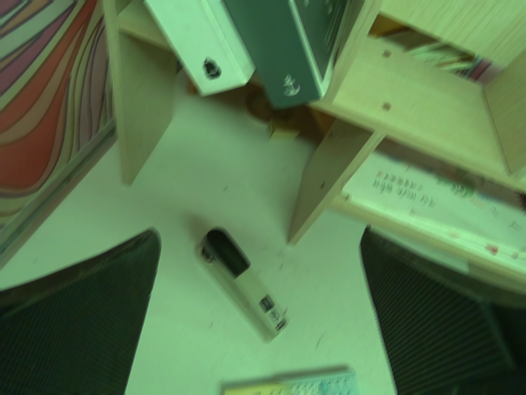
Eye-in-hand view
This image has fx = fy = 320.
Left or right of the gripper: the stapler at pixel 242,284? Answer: left
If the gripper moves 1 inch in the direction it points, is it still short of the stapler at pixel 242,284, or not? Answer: yes
